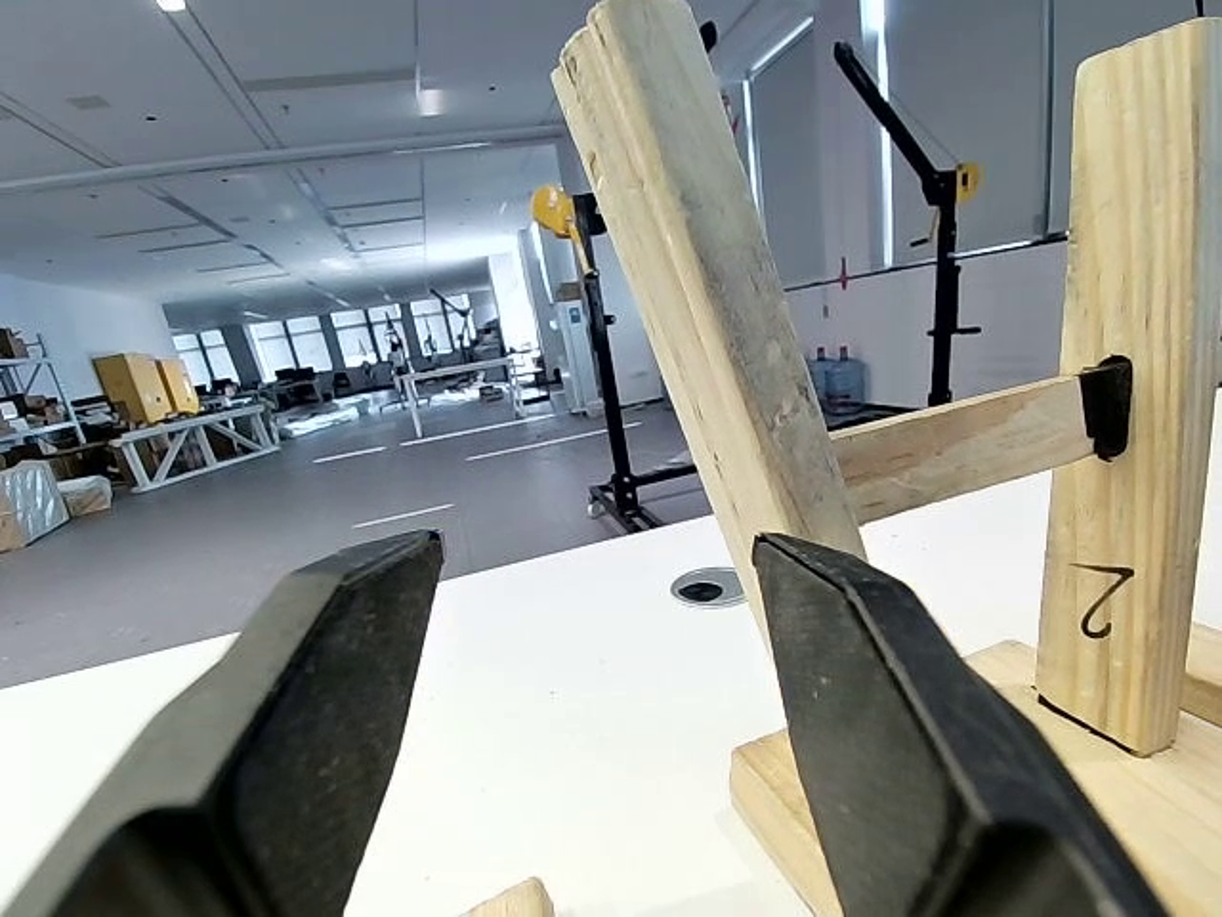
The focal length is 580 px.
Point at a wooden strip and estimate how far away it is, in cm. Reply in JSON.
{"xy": [634, 81], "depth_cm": 10.8}
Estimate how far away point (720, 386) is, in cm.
12.5
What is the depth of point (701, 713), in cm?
27.1
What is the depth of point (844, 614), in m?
0.067
